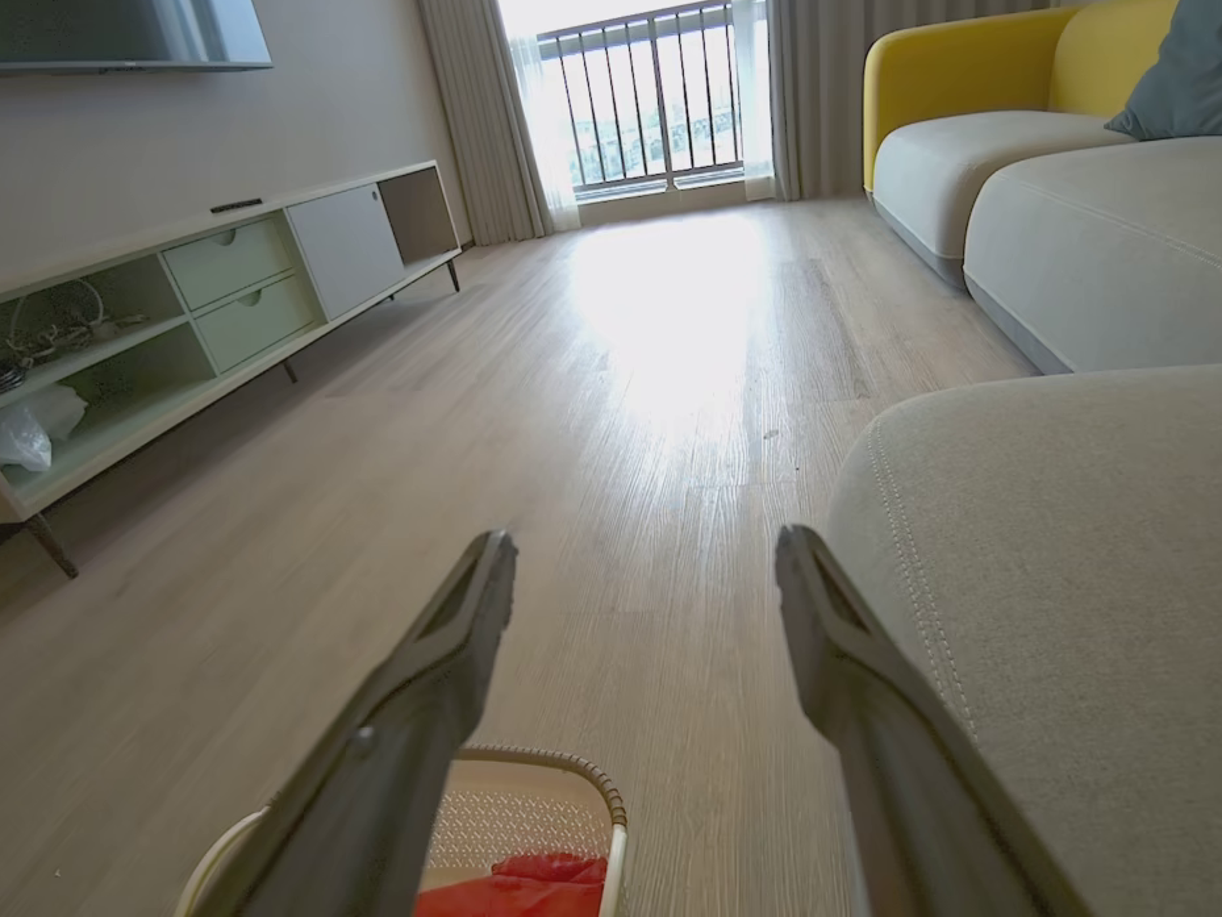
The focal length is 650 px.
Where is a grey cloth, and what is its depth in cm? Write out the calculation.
Location: (503, 188)
Endpoints: (444, 110), (519, 93)
Span in the image = √((519 - 444)² + (110 - 93)²) = 77 px
Physical span ≈ 42.2 cm
Depth = focal length · physical span / span in the image = 650 · 42.2 / 77 = 356.2 cm
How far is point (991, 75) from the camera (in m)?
2.375
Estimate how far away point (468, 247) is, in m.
3.760
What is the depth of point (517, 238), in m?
3.775
